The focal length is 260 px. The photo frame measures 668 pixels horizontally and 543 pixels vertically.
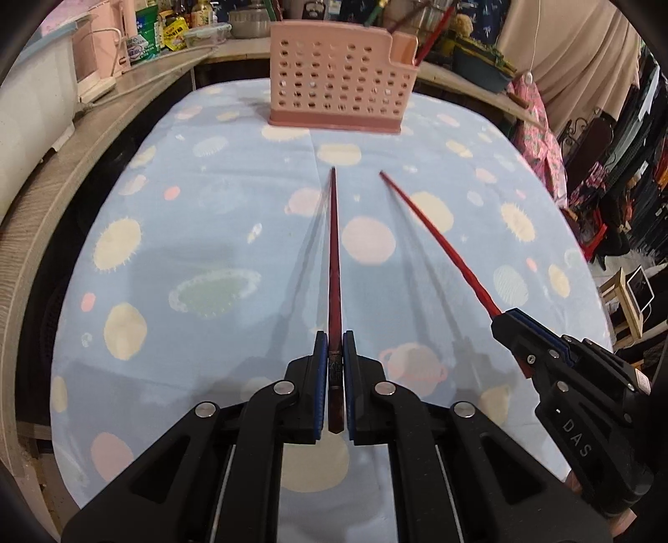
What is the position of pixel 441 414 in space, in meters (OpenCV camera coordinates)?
(0.035, 0.047, 0.069)

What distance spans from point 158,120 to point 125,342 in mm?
379

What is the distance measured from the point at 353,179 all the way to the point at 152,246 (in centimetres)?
20.5

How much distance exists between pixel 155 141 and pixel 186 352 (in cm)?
30.0

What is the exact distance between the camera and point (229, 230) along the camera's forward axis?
202 mm

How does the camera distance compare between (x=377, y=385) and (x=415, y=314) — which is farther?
(x=415, y=314)

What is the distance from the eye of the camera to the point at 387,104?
11.00 inches

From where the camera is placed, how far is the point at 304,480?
0.12m

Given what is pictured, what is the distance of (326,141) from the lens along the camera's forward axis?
0.28m

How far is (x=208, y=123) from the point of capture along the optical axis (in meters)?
0.29

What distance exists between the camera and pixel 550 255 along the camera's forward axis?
24.8cm

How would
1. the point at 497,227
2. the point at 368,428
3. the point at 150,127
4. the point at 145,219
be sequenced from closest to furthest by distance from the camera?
the point at 368,428 → the point at 145,219 → the point at 497,227 → the point at 150,127

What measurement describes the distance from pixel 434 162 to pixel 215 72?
2.085ft

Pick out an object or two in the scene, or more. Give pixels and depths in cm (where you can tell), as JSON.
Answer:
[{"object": "dark red chopstick", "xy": [334, 267]}, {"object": "soft planet-print tablecloth", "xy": [167, 234], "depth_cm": 19.2}, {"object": "pink perforated plastic basket", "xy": [334, 84], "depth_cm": 24.8}]

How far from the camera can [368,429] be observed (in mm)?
65

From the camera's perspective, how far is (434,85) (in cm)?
57.5

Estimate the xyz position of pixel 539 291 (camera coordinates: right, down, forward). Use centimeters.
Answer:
(22.5, 2.2, 21.6)
